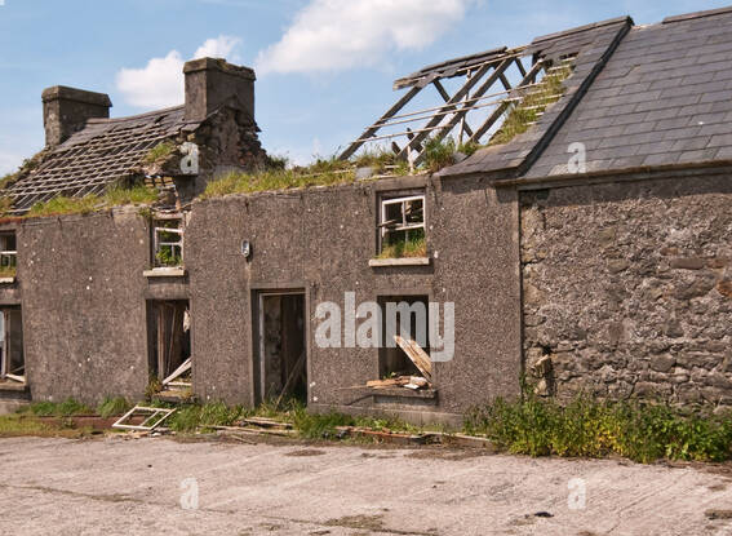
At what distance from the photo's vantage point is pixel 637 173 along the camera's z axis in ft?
39.9

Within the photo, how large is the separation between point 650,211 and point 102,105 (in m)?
17.5

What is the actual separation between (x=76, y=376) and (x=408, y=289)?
307 inches

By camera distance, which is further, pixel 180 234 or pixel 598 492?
pixel 180 234

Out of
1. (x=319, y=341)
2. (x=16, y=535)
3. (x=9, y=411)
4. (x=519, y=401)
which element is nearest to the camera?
(x=16, y=535)

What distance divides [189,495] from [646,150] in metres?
7.25

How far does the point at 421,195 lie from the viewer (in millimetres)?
14242

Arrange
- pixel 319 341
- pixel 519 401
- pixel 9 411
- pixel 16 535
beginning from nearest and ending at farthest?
pixel 16 535 < pixel 519 401 < pixel 319 341 < pixel 9 411

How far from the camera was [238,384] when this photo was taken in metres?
16.0

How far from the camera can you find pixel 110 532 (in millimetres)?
8444

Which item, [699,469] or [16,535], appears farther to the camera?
[699,469]

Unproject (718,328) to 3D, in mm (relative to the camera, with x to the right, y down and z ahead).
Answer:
(4348, 757, 11405)

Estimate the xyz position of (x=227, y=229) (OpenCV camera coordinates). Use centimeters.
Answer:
(-238, -63, 1635)

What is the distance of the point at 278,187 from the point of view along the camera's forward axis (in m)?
15.9

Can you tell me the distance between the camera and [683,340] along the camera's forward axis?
11.7 metres

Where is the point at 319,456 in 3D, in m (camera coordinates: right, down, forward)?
(-0.64, 2.61, 12.69)

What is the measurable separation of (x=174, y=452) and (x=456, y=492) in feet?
17.9

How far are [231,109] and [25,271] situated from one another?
5.43 metres

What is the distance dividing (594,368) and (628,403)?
679mm

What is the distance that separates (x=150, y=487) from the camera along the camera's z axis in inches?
422

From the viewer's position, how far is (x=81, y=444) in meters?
15.0

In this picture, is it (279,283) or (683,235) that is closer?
(683,235)

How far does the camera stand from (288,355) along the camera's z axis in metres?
16.6
